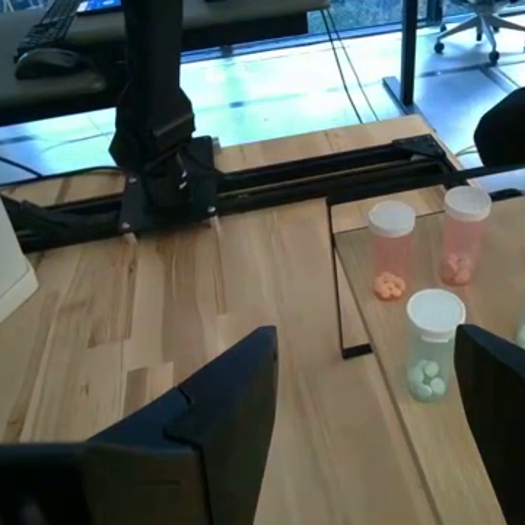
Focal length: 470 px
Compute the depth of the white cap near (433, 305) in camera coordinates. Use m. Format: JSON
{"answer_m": 0.216}

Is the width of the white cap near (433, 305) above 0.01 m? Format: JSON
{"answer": true}

